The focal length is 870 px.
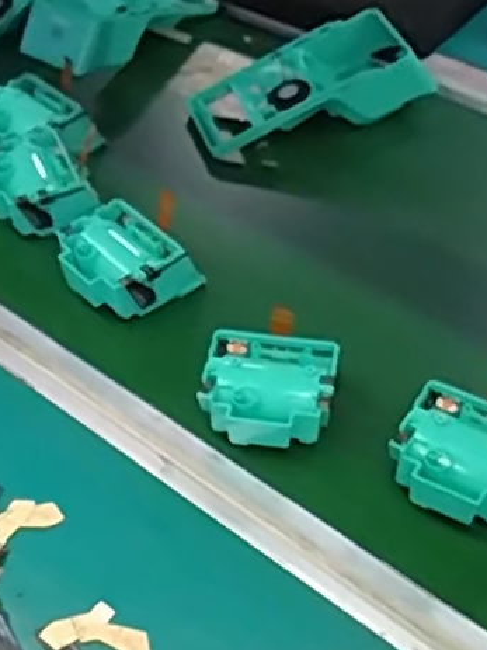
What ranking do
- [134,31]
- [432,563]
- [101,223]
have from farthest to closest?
[134,31] → [101,223] → [432,563]

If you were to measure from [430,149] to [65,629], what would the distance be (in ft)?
1.60

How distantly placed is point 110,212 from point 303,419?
0.733 feet

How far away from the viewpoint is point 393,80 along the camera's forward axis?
729 millimetres

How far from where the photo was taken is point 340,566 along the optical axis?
17.89 inches

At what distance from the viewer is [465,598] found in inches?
17.65

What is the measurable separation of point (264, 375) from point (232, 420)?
0.112ft

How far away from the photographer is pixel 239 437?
49.6cm

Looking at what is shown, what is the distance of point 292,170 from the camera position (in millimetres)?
726

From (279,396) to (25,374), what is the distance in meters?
0.17

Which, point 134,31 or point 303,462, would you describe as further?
point 134,31

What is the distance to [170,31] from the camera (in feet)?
2.77

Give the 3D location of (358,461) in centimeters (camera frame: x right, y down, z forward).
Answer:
(6.6, 7.9, 50.0)

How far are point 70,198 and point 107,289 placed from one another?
0.345 ft

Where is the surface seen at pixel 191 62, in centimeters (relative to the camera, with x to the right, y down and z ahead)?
(-4.9, -23.3, 83.2)

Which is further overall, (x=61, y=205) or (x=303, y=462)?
(x=61, y=205)

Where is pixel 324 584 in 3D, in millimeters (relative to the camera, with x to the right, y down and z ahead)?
(43, 136, 444)

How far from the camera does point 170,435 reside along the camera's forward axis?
0.51m

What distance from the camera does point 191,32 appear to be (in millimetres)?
857

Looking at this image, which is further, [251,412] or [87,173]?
[87,173]

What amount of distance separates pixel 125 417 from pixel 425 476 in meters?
0.18

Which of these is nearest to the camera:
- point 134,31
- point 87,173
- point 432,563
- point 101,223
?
point 432,563

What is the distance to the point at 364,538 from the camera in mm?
474
